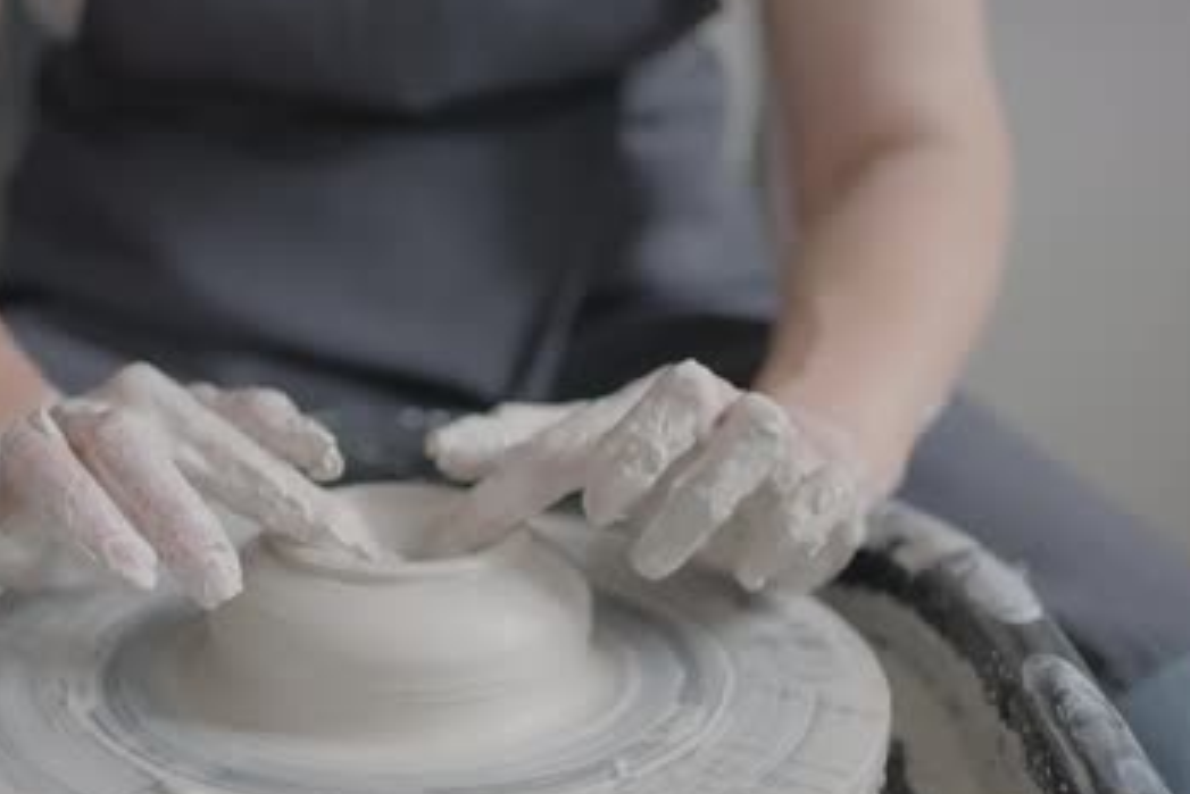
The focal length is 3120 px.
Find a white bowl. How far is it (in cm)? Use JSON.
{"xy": [400, 642], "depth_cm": 96.8}
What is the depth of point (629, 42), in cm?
137.0
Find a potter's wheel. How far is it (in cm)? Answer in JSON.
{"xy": [407, 747], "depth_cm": 96.5}
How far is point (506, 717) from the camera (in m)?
0.975
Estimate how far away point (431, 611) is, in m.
0.976
